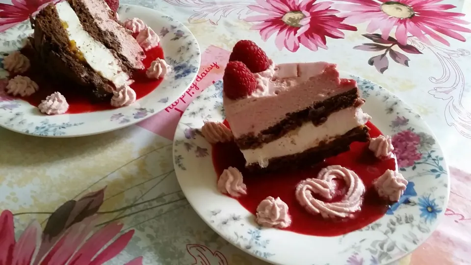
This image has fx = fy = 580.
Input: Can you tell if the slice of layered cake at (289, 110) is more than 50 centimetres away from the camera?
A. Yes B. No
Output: B
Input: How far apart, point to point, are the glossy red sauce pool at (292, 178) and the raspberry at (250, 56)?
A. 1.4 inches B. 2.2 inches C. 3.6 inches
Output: C
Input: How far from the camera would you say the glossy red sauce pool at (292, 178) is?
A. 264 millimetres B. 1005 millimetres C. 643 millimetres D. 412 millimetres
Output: D
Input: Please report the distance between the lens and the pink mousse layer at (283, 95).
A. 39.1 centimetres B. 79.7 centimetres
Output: A
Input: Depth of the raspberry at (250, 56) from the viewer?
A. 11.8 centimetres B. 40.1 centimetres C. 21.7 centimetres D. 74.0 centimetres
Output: B
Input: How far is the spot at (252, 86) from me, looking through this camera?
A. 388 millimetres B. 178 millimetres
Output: A
